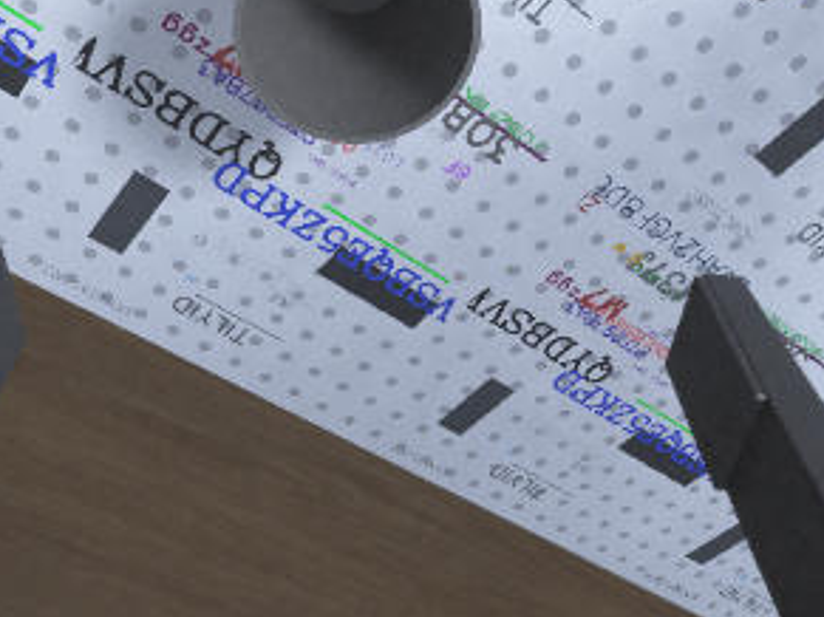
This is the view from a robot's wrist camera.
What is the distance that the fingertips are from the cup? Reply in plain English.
Distance is 29.4 centimeters.
